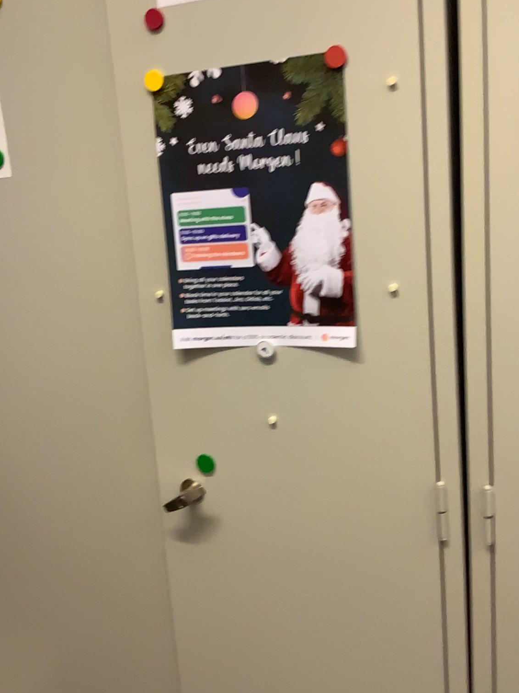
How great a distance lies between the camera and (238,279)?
1130mm

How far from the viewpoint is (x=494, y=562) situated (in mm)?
1113

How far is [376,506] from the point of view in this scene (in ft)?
3.78

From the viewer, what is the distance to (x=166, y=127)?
3.63 ft

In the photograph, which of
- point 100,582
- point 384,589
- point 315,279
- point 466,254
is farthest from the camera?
point 100,582

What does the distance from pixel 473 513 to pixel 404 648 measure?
261mm

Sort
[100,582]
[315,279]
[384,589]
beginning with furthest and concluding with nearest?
[100,582]
[384,589]
[315,279]

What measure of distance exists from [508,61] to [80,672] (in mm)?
1304

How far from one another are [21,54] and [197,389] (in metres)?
0.63

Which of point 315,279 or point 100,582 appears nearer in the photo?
point 315,279

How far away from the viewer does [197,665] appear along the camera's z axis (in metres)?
1.33

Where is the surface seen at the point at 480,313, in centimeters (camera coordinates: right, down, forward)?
(31, -5, 103)

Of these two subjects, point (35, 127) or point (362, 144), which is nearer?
point (362, 144)

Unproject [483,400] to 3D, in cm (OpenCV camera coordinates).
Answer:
(32, 8, 106)

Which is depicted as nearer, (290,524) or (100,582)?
(290,524)

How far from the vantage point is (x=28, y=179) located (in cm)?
124

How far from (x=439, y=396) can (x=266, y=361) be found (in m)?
0.26

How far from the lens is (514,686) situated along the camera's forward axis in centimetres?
115

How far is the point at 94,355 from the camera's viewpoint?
4.16ft

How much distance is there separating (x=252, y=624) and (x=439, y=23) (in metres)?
0.98

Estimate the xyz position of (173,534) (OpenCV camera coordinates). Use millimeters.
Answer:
(-148, 323, 1288)

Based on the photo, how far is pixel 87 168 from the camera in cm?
118

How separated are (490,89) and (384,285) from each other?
0.30 metres
